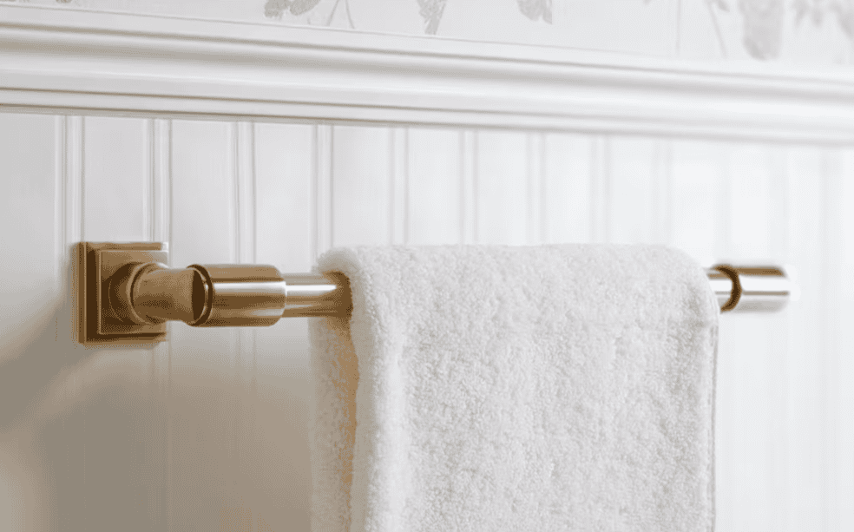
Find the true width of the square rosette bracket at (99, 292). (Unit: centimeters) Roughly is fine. 5
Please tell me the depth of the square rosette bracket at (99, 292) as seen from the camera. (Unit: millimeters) 820
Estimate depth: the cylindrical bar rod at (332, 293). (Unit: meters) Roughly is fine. 0.76
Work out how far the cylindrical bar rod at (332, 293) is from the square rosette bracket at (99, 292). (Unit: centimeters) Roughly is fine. 15
